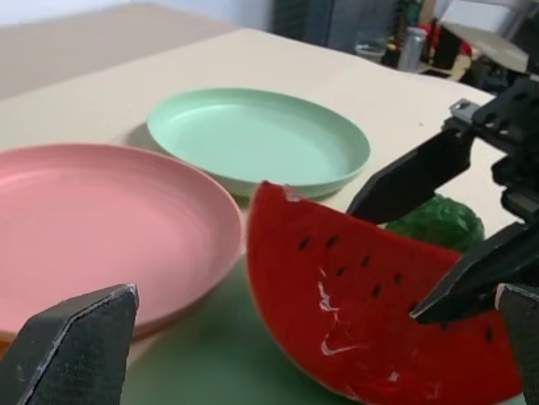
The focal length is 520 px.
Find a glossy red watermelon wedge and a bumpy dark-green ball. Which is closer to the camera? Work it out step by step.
Glossy red watermelon wedge: at (376, 322), depth ~ 23.0 cm
Bumpy dark-green ball: at (438, 222), depth ~ 30.1 cm
Comparison: 23.0 < 30.1
Answer: glossy red watermelon wedge
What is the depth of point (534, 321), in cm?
8.8
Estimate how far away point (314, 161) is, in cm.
46.1
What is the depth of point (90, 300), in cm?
8.6
